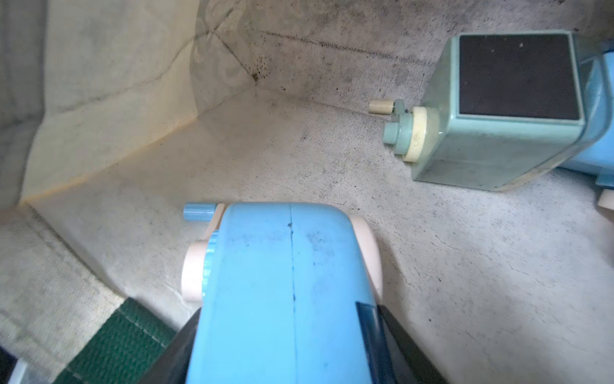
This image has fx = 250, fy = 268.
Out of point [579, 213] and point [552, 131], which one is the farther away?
Point [579, 213].

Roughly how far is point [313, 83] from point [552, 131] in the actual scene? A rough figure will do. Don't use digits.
Seventeen centimetres.

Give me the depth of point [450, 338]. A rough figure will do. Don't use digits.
Twelve centimetres.

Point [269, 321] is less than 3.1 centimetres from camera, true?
No.

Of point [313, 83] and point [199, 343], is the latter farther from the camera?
No.

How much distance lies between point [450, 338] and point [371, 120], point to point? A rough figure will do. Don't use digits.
Fifteen centimetres.

